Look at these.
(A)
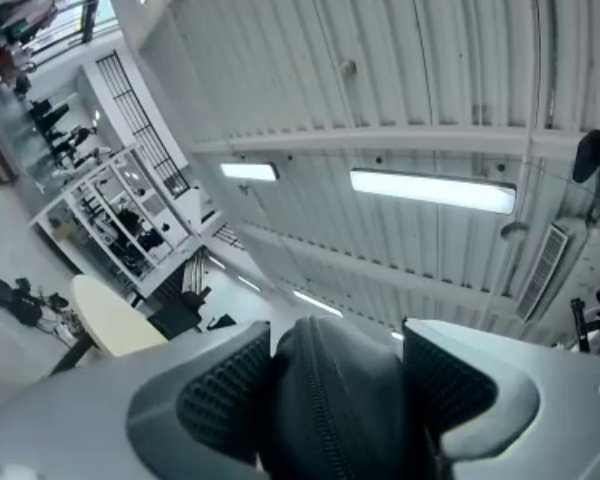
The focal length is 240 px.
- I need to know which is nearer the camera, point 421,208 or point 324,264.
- Point 421,208.
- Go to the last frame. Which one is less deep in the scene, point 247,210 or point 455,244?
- Point 455,244.
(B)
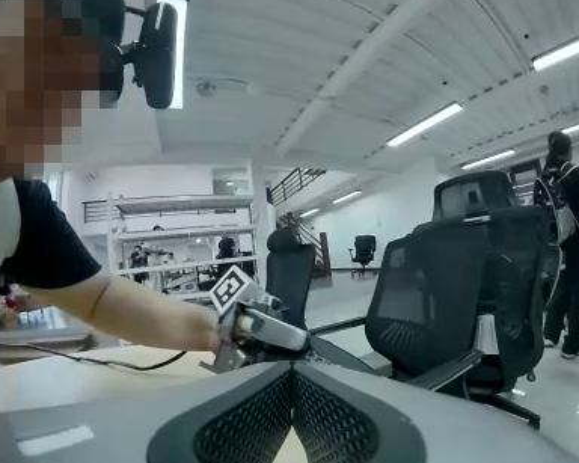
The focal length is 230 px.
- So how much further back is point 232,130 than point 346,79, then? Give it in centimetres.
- About 104 cm.
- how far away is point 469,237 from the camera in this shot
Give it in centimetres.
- About 60 cm.
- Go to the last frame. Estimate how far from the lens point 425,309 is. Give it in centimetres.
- About 66 cm.
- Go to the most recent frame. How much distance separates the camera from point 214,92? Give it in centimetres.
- About 192 cm.
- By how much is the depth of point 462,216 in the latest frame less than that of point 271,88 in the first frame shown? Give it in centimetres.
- 151 cm.
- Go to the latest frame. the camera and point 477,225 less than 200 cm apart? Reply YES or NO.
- YES.
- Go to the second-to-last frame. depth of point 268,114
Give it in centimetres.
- About 249 cm.
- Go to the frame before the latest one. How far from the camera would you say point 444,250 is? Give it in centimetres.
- About 231 cm.
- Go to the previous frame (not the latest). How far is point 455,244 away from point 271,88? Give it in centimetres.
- About 247 cm.
